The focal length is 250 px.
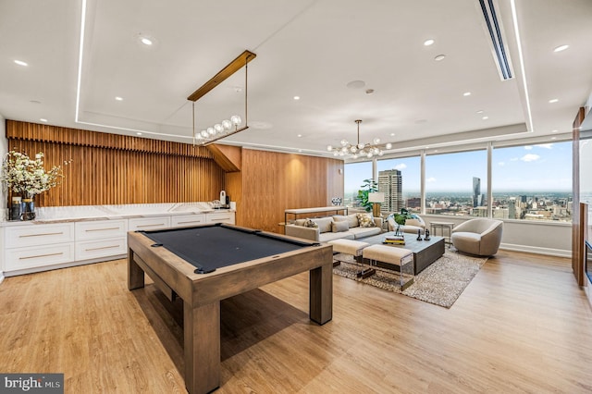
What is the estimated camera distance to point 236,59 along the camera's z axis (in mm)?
2582

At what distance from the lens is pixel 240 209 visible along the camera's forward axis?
6.46 m

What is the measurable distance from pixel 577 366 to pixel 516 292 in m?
1.66

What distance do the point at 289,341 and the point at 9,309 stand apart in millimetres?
3399

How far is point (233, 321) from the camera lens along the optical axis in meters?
2.71

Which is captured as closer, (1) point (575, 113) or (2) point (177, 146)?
(1) point (575, 113)

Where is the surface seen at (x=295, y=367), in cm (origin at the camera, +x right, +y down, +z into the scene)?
(0, 137, 200)

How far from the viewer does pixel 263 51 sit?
246 centimetres

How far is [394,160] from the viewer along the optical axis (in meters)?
8.23

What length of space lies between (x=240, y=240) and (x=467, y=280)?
354 cm

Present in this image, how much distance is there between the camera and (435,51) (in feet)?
8.10

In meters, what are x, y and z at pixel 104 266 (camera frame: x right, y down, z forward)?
(-3.58, 1.31, 4.66)

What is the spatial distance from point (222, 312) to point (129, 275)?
5.45 feet

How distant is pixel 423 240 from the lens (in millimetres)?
5012

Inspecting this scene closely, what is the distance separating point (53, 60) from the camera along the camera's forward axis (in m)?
2.40

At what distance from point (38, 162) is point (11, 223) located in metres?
1.16

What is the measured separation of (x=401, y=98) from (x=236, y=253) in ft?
10.7

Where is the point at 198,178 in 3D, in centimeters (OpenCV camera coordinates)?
(-264, -51, 673)

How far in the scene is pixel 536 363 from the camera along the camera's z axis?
6.70 feet

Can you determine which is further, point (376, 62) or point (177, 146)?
point (177, 146)

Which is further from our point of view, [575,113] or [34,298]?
[575,113]

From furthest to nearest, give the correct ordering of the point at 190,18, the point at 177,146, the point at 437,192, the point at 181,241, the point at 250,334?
the point at 437,192 → the point at 177,146 → the point at 181,241 → the point at 250,334 → the point at 190,18

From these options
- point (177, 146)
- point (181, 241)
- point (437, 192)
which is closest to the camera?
point (181, 241)
